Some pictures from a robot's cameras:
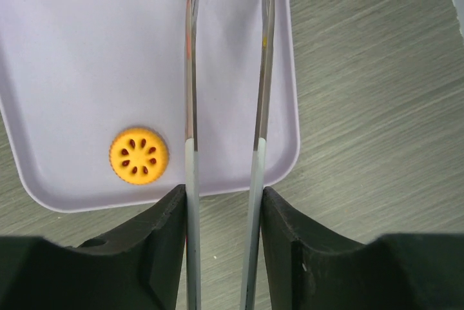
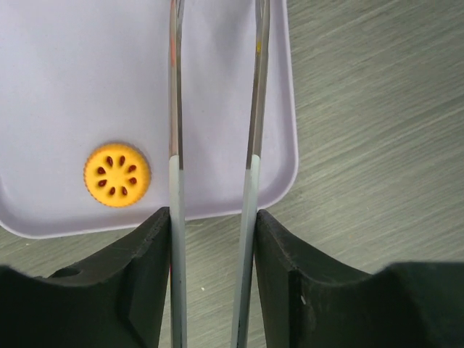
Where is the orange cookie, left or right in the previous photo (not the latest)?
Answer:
left
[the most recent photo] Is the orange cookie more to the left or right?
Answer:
left
